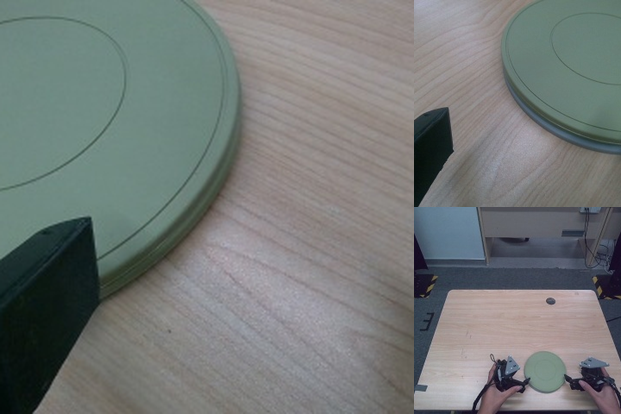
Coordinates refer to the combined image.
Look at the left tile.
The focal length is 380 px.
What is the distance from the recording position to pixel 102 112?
13.2 cm

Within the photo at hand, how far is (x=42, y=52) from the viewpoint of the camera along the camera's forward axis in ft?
0.479

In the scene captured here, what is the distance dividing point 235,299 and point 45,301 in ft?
0.192

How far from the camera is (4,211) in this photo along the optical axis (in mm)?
103

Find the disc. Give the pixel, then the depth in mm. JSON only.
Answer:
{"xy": [43, 130], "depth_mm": 129}

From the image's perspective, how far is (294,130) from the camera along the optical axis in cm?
13.8

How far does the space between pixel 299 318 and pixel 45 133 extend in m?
0.100

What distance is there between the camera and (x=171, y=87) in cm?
13.8

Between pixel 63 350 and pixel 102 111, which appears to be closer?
pixel 63 350

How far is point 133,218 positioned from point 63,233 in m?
0.038

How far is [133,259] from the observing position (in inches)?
4.35

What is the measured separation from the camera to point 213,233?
0.122 metres

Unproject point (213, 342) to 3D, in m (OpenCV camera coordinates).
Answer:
(0.002, 0.038, 0.106)

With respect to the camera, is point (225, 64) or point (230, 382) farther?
point (225, 64)

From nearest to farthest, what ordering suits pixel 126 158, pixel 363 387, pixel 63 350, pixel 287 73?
pixel 63 350, pixel 363 387, pixel 126 158, pixel 287 73

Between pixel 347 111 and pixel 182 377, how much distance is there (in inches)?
4.28

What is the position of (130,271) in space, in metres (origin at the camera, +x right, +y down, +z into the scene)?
(-0.022, 0.019, 0.112)

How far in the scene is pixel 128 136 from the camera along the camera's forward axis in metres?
0.128
